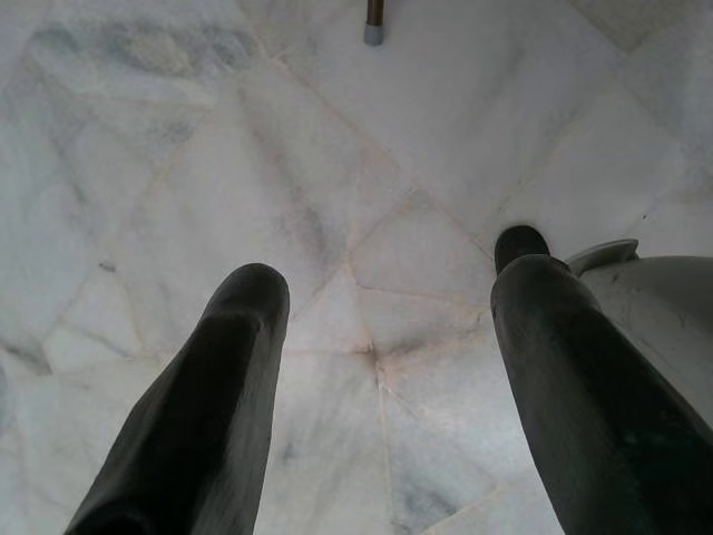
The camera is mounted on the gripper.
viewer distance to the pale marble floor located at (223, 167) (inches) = 25.5
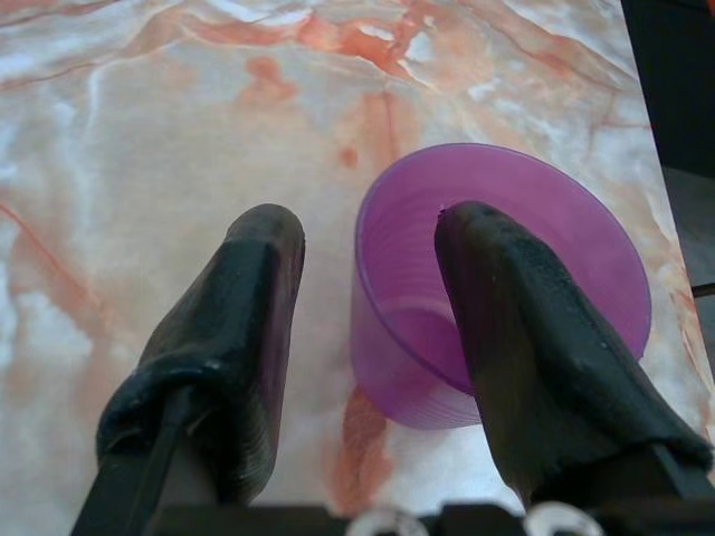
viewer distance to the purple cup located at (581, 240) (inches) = 5.3
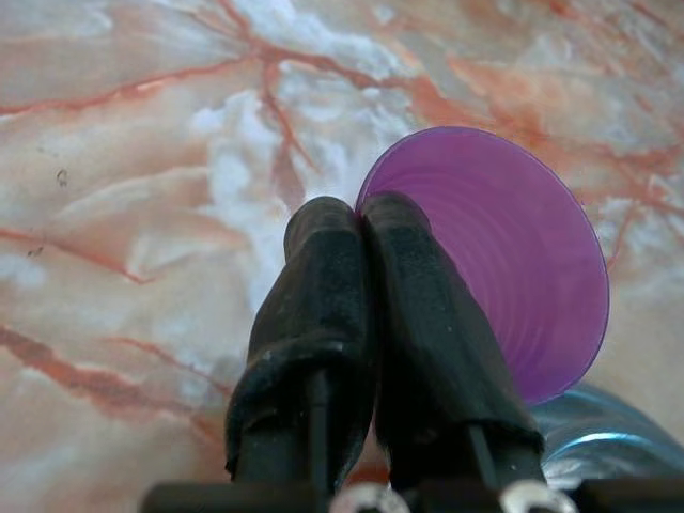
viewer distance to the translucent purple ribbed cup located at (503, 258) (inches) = 5.7
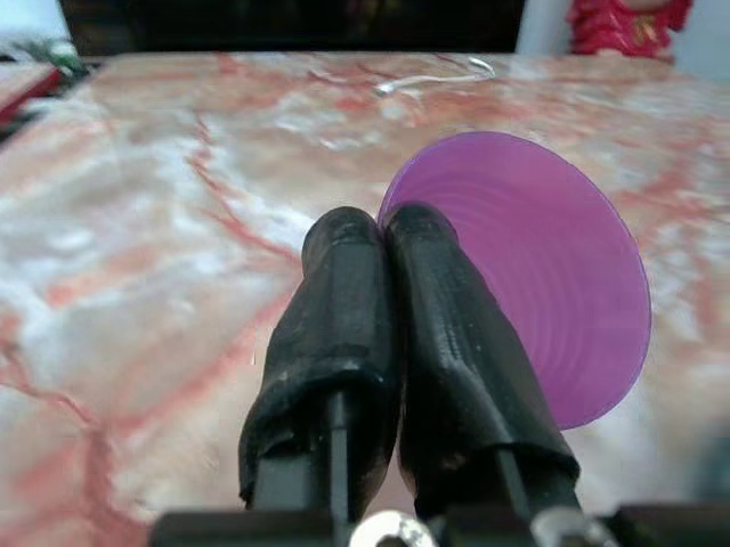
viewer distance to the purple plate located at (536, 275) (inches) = 5.8
